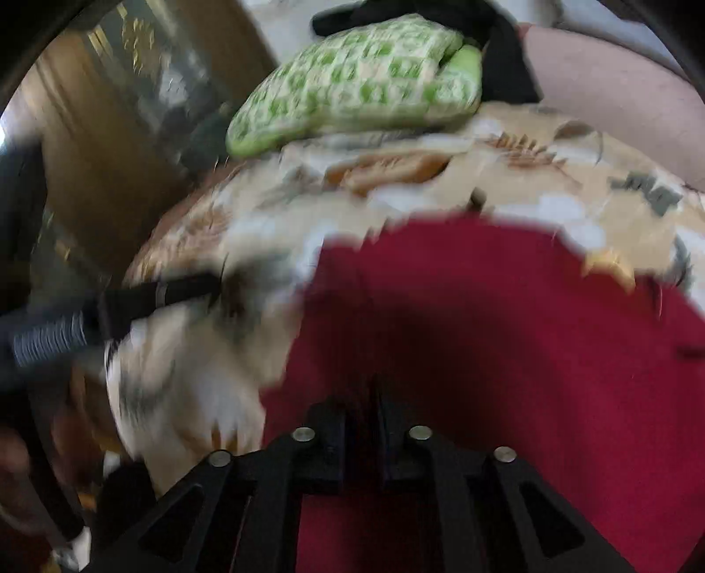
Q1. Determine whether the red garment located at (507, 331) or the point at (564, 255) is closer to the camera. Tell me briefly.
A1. The red garment located at (507, 331) is in front.

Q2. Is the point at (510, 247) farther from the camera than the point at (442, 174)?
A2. no

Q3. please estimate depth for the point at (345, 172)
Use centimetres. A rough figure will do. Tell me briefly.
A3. About 30 centimeters from the camera.

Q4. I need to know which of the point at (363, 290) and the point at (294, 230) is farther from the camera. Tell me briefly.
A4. That's the point at (294, 230).

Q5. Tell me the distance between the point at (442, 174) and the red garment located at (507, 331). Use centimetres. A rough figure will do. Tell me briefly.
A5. About 20 centimeters apart.

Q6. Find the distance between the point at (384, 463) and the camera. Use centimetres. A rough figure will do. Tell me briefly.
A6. It's about 7 centimeters away.

